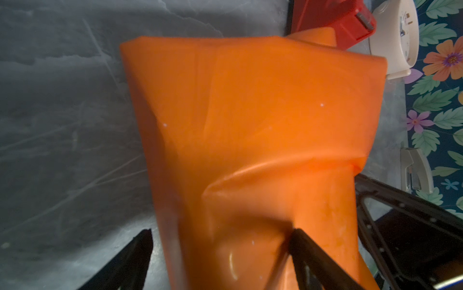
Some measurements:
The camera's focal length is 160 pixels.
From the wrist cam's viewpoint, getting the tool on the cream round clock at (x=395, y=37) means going up.
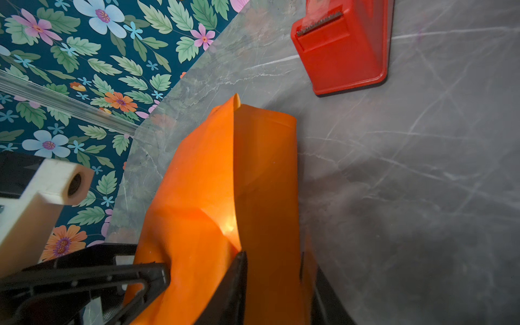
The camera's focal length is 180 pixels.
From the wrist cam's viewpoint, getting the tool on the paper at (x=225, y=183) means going up.
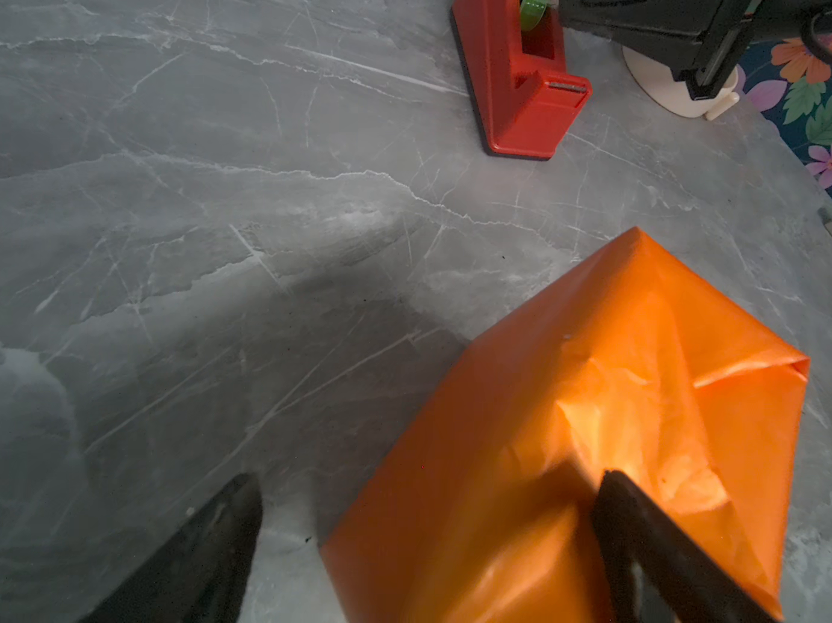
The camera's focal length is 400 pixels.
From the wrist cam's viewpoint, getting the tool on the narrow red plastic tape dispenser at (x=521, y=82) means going up.
